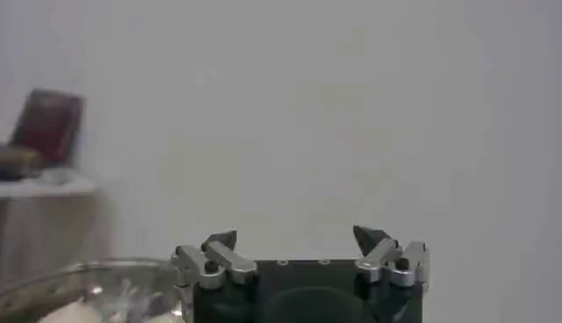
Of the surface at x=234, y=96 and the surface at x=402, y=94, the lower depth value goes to the surface at x=402, y=94.
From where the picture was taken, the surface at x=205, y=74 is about 60.1 cm away.
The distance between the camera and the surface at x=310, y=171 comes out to 52.2 cm.
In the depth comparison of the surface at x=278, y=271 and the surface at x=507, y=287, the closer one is the surface at x=278, y=271.
